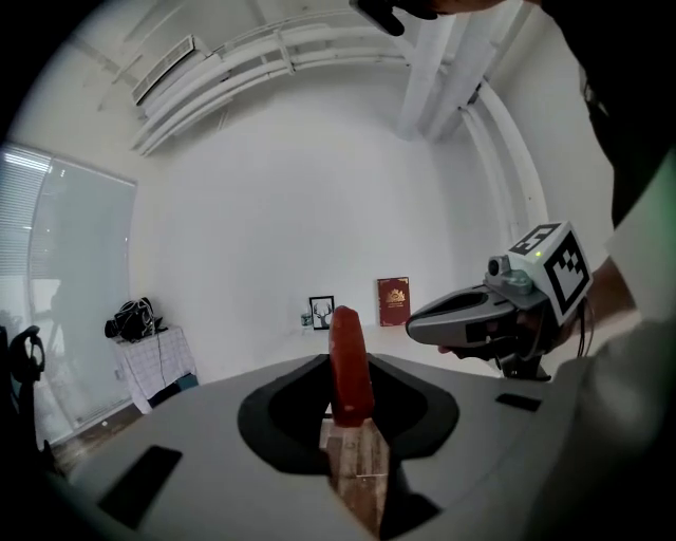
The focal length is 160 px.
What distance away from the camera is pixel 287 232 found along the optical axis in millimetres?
979

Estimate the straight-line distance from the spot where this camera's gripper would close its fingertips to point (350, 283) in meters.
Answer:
0.83

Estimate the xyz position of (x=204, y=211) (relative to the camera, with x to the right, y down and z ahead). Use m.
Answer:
(-1.128, -0.499, 1.041)

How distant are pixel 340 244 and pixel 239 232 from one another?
73.7 cm

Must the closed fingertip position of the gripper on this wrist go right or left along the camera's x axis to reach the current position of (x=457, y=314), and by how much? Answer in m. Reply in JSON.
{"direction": "right", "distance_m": 0.095}

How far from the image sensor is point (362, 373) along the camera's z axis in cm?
7.9

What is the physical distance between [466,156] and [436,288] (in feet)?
3.31

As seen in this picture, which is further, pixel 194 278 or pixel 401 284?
pixel 194 278

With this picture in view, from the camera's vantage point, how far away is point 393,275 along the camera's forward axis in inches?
36.05

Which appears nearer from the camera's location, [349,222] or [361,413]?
[361,413]

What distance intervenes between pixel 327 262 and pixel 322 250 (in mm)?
78

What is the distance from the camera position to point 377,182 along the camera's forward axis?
919 millimetres

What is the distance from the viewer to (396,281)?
866 mm

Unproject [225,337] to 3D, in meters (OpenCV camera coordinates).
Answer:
(-0.896, 0.514, 1.035)

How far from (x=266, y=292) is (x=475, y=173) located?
1.69 m

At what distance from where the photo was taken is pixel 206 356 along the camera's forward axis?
3.489 feet

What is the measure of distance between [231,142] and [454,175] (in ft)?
6.01

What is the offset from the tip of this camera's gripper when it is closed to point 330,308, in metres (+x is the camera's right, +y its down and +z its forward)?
(-0.071, 0.165, 0.832)

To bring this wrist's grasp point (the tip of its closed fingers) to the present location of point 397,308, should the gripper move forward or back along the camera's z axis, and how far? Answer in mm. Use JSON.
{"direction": "forward", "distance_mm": 754}

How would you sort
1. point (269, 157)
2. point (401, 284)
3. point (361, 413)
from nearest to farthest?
1. point (361, 413)
2. point (401, 284)
3. point (269, 157)

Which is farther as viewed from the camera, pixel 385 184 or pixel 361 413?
pixel 385 184

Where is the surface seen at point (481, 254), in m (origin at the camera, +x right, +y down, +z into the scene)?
(0.919, -0.116, 0.842)

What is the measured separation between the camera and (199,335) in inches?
41.98

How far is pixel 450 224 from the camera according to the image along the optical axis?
0.87m

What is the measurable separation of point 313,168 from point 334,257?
629mm

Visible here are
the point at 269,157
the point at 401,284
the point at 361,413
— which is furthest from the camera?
the point at 269,157

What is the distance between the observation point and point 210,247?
1.04 m
